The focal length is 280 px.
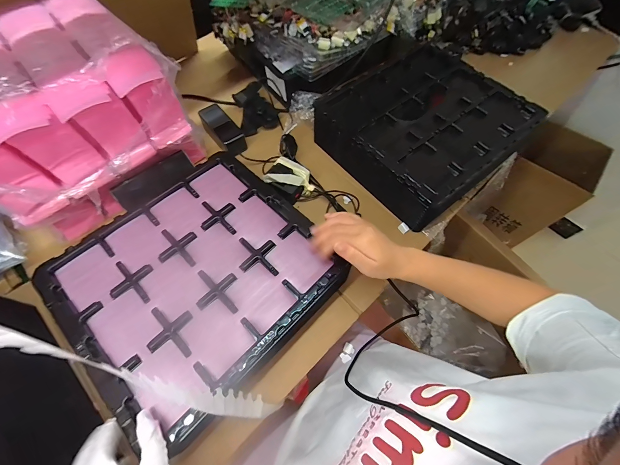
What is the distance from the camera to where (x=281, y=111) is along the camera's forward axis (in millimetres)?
704

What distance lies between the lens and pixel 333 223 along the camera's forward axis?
42.6 centimetres

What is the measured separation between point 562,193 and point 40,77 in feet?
4.434

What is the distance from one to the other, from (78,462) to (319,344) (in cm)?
32.3

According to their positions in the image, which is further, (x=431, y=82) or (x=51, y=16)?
(x=431, y=82)

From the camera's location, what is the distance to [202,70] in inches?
30.53

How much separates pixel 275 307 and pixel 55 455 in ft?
1.109

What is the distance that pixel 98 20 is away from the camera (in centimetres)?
46.2

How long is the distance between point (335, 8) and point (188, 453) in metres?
0.832

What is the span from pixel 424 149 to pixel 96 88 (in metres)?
0.546

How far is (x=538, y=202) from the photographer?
1.046 meters

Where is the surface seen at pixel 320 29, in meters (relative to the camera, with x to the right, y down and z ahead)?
(0.023, -0.428, 0.595)

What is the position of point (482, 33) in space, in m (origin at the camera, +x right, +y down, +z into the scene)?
(0.527, -0.610, 0.865)

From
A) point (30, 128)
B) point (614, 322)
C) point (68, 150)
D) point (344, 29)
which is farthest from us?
point (344, 29)

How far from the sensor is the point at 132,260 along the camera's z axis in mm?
452

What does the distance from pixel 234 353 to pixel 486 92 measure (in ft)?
2.333

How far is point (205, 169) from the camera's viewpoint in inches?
21.37

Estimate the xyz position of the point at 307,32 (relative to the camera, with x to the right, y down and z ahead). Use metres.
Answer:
(-0.005, -0.409, 0.577)

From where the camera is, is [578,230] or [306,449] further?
[578,230]

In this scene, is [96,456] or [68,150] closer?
[96,456]

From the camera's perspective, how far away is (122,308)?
0.418 meters

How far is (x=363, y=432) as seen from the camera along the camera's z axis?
315 millimetres

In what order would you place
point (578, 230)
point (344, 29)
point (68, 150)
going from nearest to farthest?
point (68, 150)
point (344, 29)
point (578, 230)
